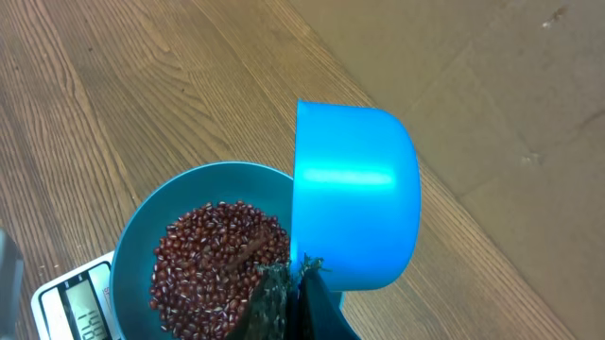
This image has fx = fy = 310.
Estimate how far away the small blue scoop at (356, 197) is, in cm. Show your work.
Physical size: about 4.3 cm
Endpoints: (293, 194), (420, 201)
Apparent size = sqrt((420 - 293)^2 + (201 - 194)^2) = 127 px
Depth = focal length * physical size / apparent size = 310 * 4.3 / 127 = 10.5 cm
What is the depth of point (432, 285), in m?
0.366
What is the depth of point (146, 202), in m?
0.226
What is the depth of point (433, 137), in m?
0.443
